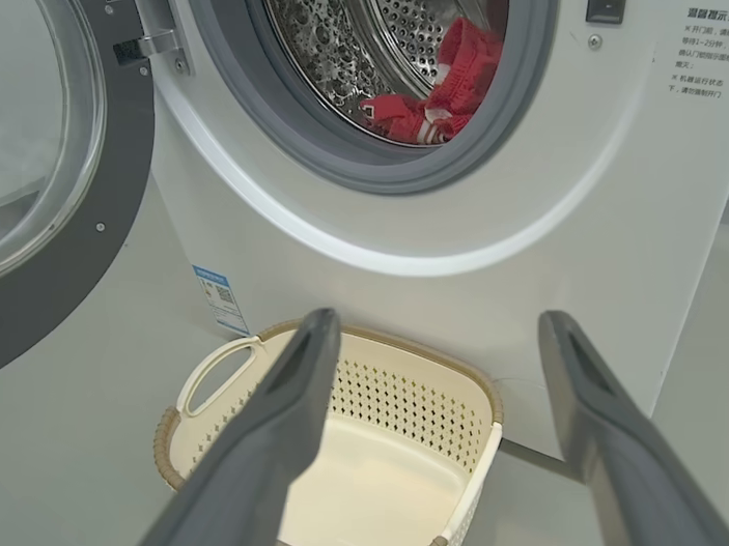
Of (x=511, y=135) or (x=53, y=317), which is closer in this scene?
(x=511, y=135)

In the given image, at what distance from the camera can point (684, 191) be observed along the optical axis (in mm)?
288

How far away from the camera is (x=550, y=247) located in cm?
36.1

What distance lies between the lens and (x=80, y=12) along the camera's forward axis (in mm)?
405

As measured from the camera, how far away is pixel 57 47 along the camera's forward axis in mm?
405

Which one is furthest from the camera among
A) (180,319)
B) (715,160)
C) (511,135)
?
(180,319)

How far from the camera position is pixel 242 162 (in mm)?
519

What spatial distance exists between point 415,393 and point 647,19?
0.380m

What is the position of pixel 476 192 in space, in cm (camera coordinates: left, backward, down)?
(-8.6, -39.1, -6.3)

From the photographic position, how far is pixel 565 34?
0.294 m

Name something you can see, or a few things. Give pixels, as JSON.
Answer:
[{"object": "drum", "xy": [338, 10]}]

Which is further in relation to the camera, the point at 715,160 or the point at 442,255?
the point at 442,255

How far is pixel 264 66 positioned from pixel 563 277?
1.049 ft

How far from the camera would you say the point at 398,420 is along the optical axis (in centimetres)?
55.2

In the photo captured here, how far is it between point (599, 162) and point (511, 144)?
6.4 cm

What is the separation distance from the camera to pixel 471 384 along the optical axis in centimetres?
46.4

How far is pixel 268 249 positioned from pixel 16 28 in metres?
0.268

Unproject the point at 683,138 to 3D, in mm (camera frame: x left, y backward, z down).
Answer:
(-180, -272, -76)
